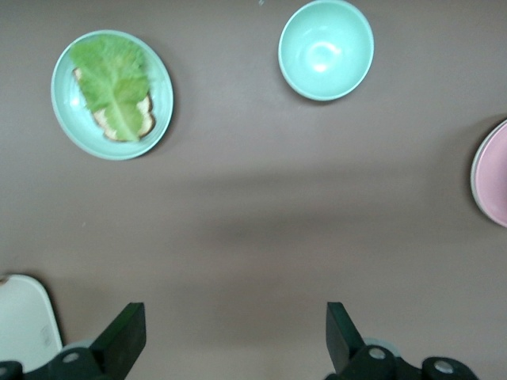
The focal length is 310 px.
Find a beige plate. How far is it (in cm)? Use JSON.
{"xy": [24, 328], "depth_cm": 53.9}
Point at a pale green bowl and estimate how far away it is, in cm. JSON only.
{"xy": [325, 49], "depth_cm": 46.9}
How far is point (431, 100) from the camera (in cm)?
49.3
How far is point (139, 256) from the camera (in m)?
0.578
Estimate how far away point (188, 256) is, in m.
0.572
